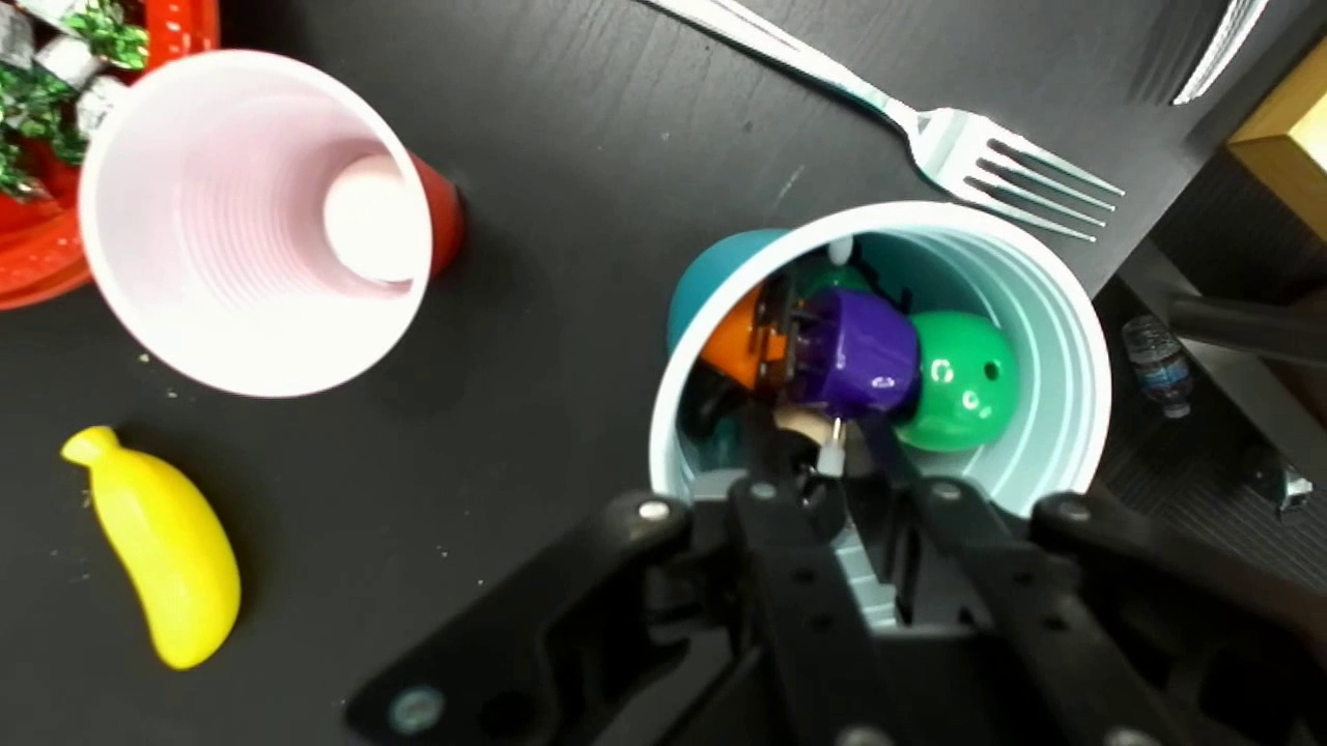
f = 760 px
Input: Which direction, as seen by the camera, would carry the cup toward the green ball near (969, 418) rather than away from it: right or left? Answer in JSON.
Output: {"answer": "right"}
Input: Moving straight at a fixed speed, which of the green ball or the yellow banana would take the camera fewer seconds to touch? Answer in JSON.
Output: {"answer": "the green ball"}
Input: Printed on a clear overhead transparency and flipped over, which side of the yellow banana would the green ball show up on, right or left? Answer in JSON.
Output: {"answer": "left"}
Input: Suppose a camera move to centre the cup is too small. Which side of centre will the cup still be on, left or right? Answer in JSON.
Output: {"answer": "left"}
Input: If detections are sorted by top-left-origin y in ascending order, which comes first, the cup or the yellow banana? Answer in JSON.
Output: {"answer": "the cup"}
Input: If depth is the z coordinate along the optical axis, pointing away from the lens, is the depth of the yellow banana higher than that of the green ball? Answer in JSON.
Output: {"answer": "yes"}
